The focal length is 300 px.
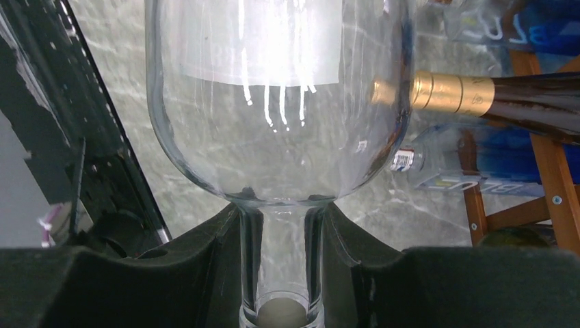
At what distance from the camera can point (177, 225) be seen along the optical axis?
16.18 inches

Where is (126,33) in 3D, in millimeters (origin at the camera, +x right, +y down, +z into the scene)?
(-180, -138, 313)

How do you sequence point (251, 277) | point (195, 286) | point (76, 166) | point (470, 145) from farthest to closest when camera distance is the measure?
1. point (76, 166)
2. point (470, 145)
3. point (251, 277)
4. point (195, 286)

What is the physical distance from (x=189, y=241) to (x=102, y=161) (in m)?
0.35

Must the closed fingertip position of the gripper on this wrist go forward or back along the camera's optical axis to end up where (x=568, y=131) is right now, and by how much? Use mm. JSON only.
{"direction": "forward", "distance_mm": 74}

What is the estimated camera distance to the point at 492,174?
29.2 cm

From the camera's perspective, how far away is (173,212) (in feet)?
1.32

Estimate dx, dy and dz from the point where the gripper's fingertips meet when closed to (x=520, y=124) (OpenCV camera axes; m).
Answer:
(0.179, -0.048, 0.077)

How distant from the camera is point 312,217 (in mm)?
99

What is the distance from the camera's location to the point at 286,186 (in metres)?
0.09

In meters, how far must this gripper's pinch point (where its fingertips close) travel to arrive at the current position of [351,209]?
0.29

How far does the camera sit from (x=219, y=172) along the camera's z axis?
0.09 meters

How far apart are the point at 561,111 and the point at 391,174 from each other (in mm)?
206

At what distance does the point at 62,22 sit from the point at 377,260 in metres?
0.39

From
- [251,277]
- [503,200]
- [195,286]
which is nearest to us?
[195,286]

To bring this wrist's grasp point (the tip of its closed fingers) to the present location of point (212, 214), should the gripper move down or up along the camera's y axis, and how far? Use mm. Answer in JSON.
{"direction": "down", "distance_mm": 53}

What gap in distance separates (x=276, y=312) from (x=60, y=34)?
0.36 meters

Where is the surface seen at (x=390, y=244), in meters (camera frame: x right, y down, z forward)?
(0.146, 0.125, 0.452)

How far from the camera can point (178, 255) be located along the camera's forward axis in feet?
0.24

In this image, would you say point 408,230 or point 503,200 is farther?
point 408,230

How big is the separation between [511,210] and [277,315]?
0.994ft

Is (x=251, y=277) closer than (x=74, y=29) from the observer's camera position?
Yes

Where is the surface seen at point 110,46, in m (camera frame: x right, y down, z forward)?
(-0.199, -0.126, 0.317)

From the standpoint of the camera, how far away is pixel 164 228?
1.352 ft

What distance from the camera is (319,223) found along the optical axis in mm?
103

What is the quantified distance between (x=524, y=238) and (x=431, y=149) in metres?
0.12

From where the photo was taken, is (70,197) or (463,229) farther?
(463,229)
